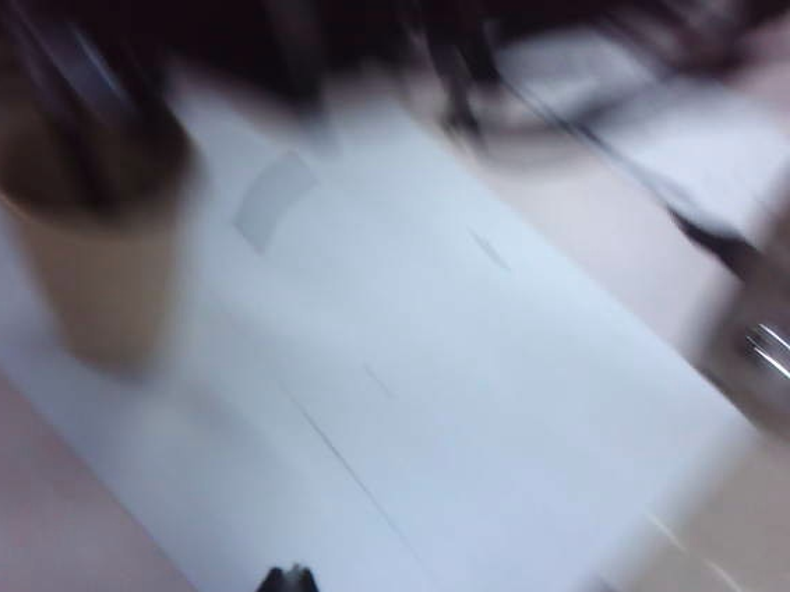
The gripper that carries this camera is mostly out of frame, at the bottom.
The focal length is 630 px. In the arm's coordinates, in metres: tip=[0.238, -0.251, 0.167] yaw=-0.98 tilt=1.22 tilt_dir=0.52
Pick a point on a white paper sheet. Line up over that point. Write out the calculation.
White paper sheet: pixel (455, 419)
Where the gripper would land: below the image
Gap right in the image ≈ 0.086 m
Gap up in the image ≈ 0.136 m
Image right, in the arm's axes = (cos(yaw), sin(yaw)) = (cos(-0.98), sin(-0.98)) = (0.557, -0.830)
Image up, in the arm's axes = (-sin(yaw), cos(yaw)) = (0.830, 0.557)
Move = gap right × image right + gap up × image up = 0.086 × (0.557, -0.830) + 0.136 × (0.830, 0.557) = (0.161, 0.004) m
Target = tip + move = (0.238, -0.251) + (0.161, 0.004) = (0.399, -0.247) m
Distance to move = √(0.161² + 0.004²) = 0.161 m
Lined up before moving (within 0.02 m)? 0.161 ≥ 0.02, so no
